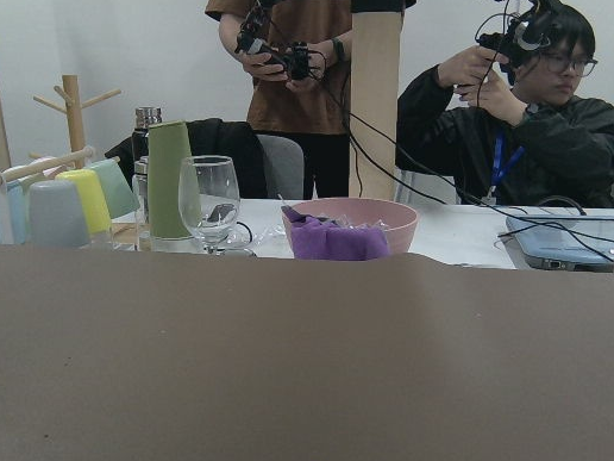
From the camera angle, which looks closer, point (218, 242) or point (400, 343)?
point (400, 343)

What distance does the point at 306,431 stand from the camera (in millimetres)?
317

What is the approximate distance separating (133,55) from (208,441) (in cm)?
246.2

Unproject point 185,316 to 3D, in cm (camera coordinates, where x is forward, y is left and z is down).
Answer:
(46.1, 10.3, 7.2)

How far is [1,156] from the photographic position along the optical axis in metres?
1.91

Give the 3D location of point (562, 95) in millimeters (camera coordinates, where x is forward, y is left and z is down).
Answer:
(1361, -616, -324)

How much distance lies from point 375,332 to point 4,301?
333 millimetres

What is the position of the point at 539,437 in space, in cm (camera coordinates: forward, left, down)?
(31.3, -13.1, 11.7)

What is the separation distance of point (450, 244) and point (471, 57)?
0.43m

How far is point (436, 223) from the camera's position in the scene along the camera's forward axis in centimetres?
110.8

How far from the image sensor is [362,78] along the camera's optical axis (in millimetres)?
1123

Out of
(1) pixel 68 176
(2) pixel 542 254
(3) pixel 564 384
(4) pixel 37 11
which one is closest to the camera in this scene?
(3) pixel 564 384

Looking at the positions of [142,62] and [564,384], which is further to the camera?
[142,62]

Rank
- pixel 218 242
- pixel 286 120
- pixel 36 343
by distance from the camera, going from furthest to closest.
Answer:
pixel 286 120 > pixel 218 242 > pixel 36 343

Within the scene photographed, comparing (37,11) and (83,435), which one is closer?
(83,435)

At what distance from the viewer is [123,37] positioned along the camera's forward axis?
2.46 meters

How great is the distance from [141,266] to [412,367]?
31.8 cm

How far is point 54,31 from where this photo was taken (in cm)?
247.1

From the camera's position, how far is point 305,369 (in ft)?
1.25

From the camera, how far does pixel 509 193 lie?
1.37 m

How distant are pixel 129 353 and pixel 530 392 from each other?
0.913 ft

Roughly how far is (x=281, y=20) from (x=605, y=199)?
0.94m

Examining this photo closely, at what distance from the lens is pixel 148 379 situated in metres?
0.37
